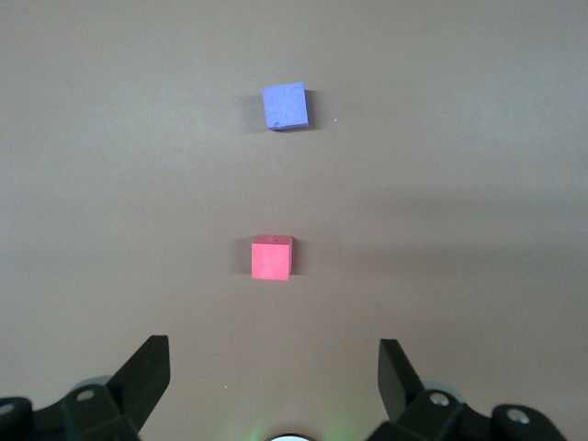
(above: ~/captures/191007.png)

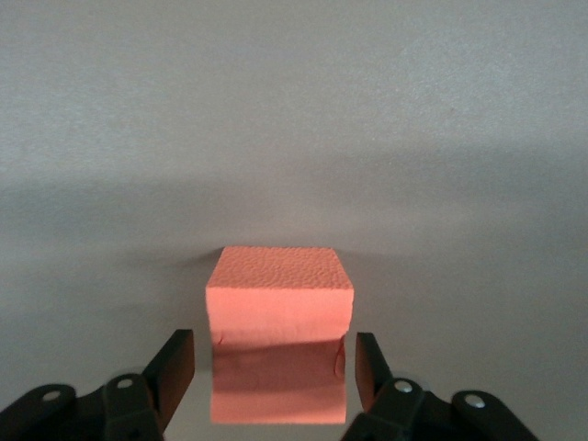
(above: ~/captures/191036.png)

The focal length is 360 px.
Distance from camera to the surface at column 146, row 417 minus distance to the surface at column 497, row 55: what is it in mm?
approx. -89mm

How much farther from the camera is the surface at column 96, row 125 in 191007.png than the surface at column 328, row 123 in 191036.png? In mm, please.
416mm

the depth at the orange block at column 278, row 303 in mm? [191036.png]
approx. 138mm

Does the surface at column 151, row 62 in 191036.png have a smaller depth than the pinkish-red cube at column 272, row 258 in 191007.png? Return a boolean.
true

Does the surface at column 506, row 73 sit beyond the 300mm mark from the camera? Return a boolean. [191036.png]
false

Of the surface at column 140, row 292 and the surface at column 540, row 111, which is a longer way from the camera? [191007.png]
the surface at column 140, row 292

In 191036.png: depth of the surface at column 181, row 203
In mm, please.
approx. 184mm

